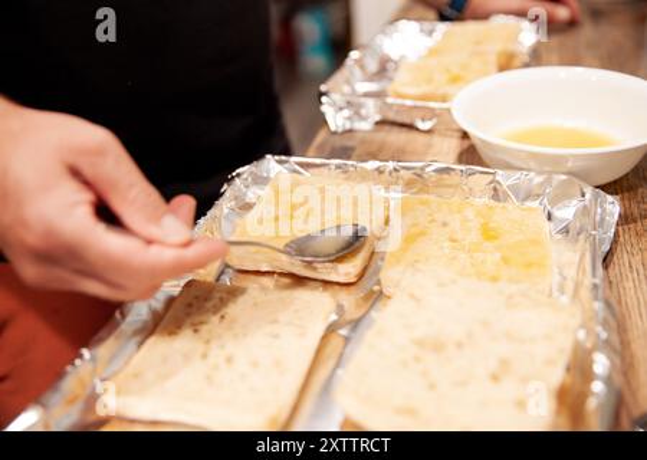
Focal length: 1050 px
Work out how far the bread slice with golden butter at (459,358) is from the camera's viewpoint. It's roughly 508 mm from the lens.
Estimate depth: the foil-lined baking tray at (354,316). Somewhere near 575 mm.
